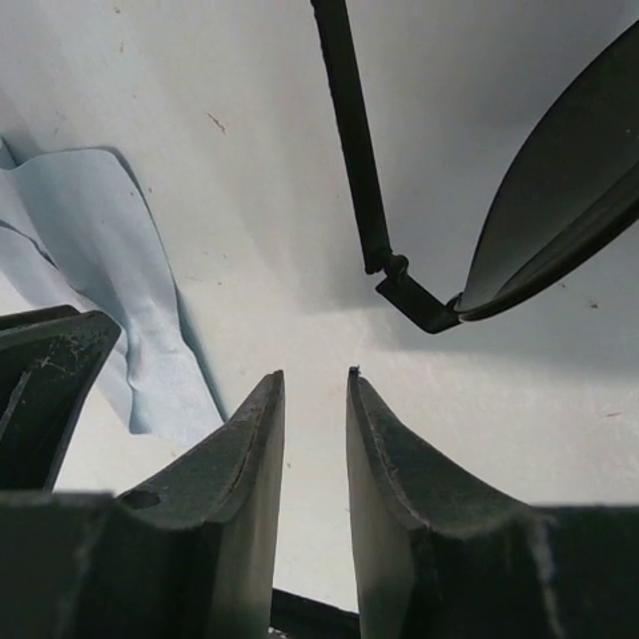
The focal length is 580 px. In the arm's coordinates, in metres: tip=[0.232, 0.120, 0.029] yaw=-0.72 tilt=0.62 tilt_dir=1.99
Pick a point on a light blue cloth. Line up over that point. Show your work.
Light blue cloth: at (55, 213)
Spot straight below the gripper: (353, 342)
Error right in the image ≈ -0.124 m
Error up in the image ≈ 0.008 m
Image right, in the arm's axes = (cos(yaw), sin(yaw)) = (cos(-0.72), sin(-0.72)) = (0.752, -0.659)
Image up, in the arm's axes = (-sin(yaw), cos(yaw)) = (0.659, 0.752)
Move = error right × image right + error up × image up = -0.124 × (0.752, -0.659) + 0.008 × (0.659, 0.752) = (-0.088, 0.088) m
Target = tip + move = (0.232, 0.120) + (-0.088, 0.088) = (0.144, 0.208) m
Distance to move = √((-0.088)² + 0.088²) = 0.124 m
Lined up before the move (within 0.02 m)? 0.124 ≥ 0.02, so no
